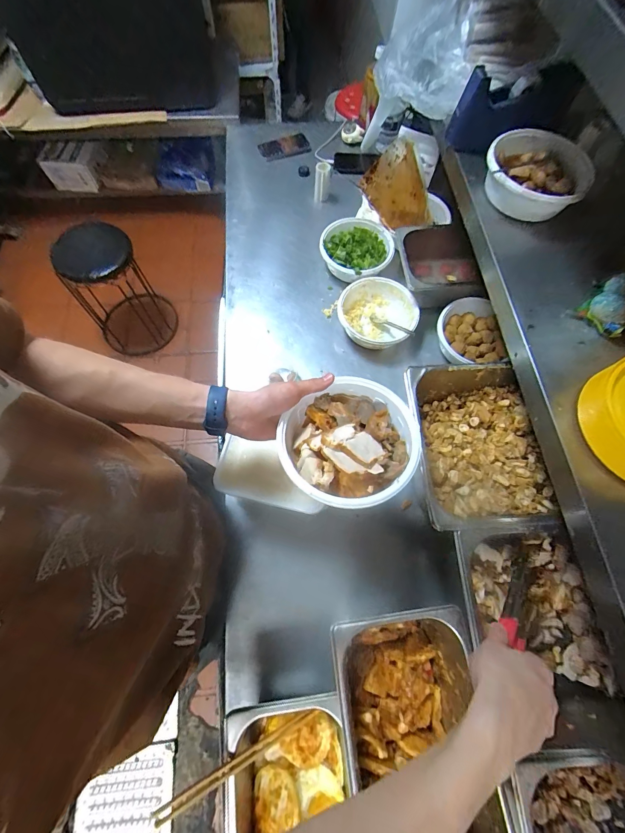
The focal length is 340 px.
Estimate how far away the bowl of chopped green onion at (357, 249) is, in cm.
80.4
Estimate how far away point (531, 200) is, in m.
0.533
